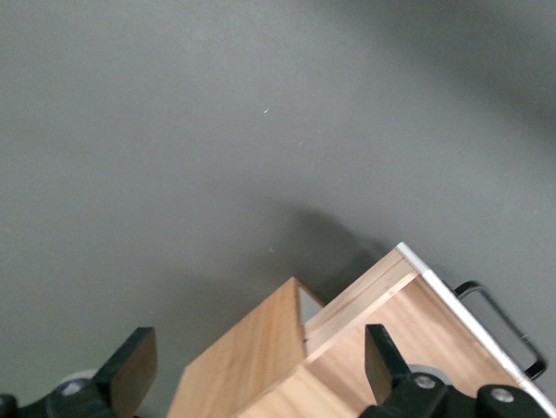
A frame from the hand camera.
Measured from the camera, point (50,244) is 56 centimeters away.
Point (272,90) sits 48 centimeters from the camera.
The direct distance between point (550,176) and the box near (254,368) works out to 49 centimeters.
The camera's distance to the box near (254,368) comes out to 43 centimeters.
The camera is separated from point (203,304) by 59 centimeters.
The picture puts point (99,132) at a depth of 51 centimeters.
